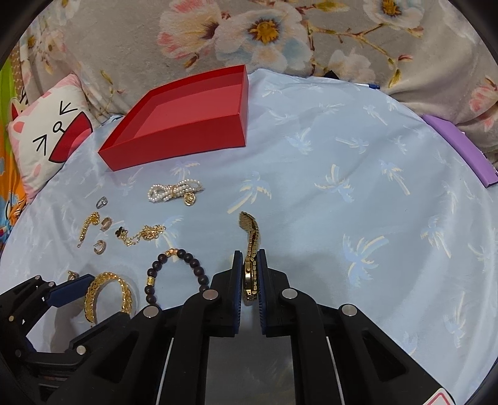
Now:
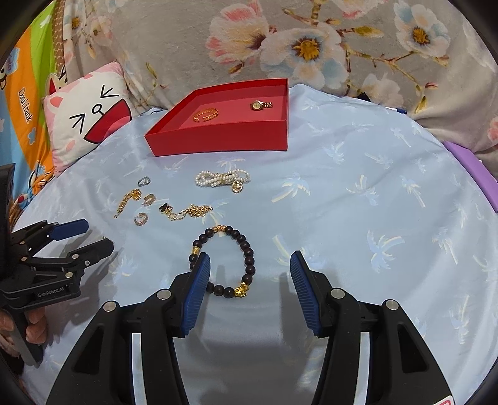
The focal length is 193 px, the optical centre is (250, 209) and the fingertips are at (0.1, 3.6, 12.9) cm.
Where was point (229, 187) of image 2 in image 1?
[182, 200]
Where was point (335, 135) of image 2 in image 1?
[300, 121]
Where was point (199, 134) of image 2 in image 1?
[153, 141]
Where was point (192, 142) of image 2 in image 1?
[147, 151]
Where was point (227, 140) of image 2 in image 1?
[179, 143]
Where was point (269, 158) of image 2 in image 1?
[225, 158]
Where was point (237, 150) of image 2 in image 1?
[193, 153]
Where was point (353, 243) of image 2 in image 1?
[326, 253]
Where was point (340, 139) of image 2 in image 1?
[306, 125]
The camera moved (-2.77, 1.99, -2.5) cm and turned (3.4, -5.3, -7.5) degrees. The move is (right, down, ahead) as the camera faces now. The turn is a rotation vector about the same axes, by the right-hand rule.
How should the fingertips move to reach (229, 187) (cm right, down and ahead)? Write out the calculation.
Same point in image 1: (182, 200)
Lens distortion: too large to triangulate
Estimated depth ≈ 22.7 cm
Right of the camera = (x − centre x) × depth ÷ focal length = (229 − 250) × 22.7 ÷ 193 = -2.5 cm
Down from the camera = (y − centre y) × depth ÷ focal length = (187 − 209) × 22.7 ÷ 193 = -2.6 cm
Offset = (right, down, depth) − fingertips = (-2.5, -2.6, 22.7) − (0.1, 3.6, 12.9) = (-2.6, -6.2, 9.8) cm
Would the fingertips close on that exact spot? no
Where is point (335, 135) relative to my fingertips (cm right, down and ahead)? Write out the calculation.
Same point in image 1: (300, 121)
Lens distortion: too large to triangulate
Estimated depth ≈ 28.4 cm
Right of the camera ≈ 14.3 cm
Down from the camera ≈ -12.3 cm
Offset = (right, down, depth) − fingertips = (14.3, -12.3, 28.4) − (0.1, 3.6, 12.9) = (14.2, -15.9, 15.5) cm
Would the fingertips close on that exact spot? no
